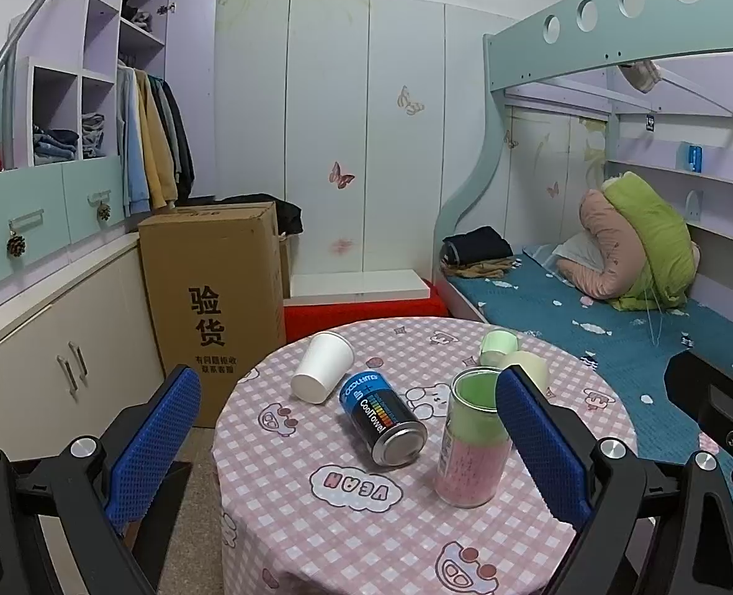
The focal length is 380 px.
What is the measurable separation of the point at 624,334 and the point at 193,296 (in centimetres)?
152.8

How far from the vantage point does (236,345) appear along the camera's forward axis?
124.5 cm

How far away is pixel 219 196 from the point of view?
1.707 metres

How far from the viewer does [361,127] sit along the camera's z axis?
169.2 cm

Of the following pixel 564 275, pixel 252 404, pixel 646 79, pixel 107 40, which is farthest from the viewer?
pixel 564 275

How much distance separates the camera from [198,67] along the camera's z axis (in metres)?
1.390

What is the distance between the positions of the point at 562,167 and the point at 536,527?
6.851 ft

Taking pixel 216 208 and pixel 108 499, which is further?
pixel 216 208

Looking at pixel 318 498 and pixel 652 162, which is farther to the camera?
pixel 652 162

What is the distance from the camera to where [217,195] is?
5.580ft

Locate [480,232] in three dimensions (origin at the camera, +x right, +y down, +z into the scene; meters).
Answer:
(0.566, -0.315, 1.817)

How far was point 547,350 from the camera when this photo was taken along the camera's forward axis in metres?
0.609

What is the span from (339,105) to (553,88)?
3.880 feet

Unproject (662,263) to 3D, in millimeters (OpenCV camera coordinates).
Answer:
(1258, -107, 1251)

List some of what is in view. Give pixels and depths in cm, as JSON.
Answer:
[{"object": "tall jar", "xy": [472, 439], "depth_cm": 30.0}, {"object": "round table", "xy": [410, 563], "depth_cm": 27.3}, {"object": "wardrobe wall", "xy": [367, 129], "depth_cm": 169.9}]

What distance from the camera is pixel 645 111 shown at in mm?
1486

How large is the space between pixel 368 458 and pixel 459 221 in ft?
5.557

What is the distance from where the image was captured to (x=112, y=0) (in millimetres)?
813
